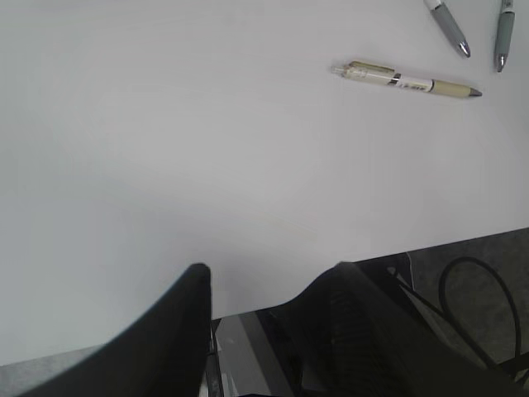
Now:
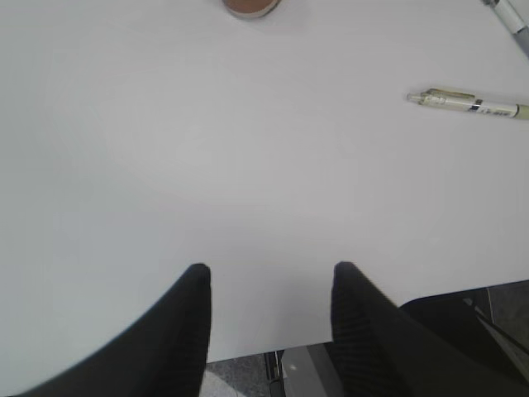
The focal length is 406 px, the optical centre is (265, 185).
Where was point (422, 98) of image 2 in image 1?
[345, 70]
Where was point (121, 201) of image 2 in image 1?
[25, 172]
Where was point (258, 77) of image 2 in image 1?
[179, 40]
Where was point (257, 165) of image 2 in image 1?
[179, 135]
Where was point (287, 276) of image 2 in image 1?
[211, 249]
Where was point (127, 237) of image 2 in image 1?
[34, 211]
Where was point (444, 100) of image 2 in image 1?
[365, 73]
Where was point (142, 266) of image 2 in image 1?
[52, 242]
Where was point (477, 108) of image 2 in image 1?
[396, 82]
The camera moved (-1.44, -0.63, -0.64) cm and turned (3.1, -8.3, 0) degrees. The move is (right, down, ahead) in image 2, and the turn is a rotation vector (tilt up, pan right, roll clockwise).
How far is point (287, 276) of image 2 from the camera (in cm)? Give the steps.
In image 1: (211, 249)
Lens distortion: small
Corrected for the turn = (211, 249) rotated by (-3.1, 8.3, 0) degrees = (270, 271)
Shift in x = 270 - 287 = -17 px
Pixels from centre = 270 - 265 = 5 px
Depth = (focal length * move right - pixels from centre * move ahead) / shift = (406 * (-1.44) - 5 * (-0.64)) / (-17) = (-584.64 - (-3.2)) / (-17) = -581.44 / (-17) = 34.2 cm
